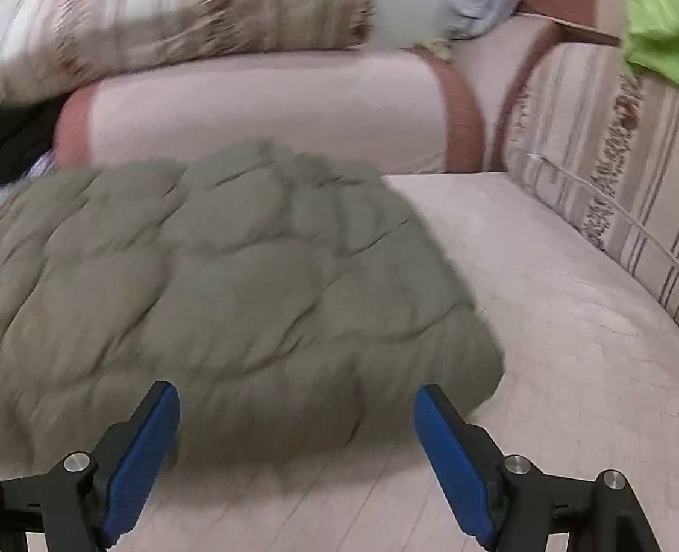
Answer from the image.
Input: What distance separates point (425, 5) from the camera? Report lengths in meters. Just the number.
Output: 0.712
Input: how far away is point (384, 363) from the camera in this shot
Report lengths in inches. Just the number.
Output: 7.9
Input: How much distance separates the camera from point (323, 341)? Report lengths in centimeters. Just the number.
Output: 20.0
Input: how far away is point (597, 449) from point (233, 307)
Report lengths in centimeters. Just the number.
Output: 30.9
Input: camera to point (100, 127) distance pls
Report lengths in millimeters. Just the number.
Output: 491
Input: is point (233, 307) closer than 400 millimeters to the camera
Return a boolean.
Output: True
